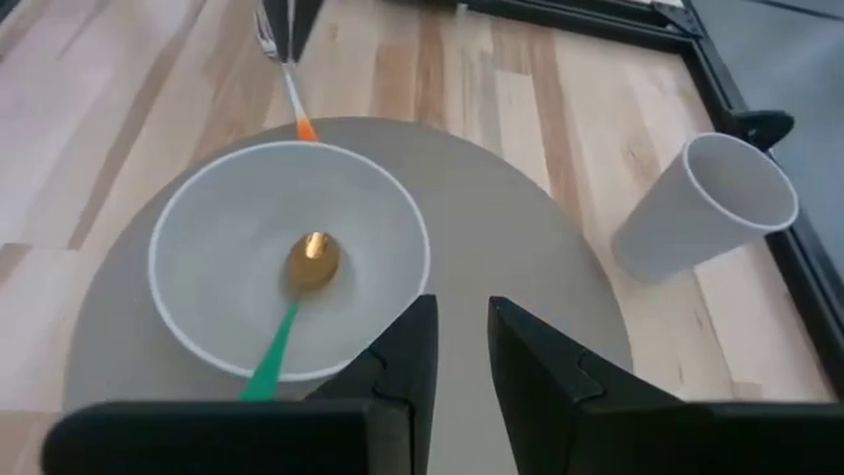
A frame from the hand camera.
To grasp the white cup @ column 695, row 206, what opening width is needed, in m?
Approx. 0.072 m
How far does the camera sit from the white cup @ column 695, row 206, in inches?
Approx. 11.1 in
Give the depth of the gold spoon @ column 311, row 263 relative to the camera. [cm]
Approx. 29.0 cm
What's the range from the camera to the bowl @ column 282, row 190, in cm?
Approx. 29.0 cm
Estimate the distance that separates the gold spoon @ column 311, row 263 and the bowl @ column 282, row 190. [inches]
Approx. 2.1 in
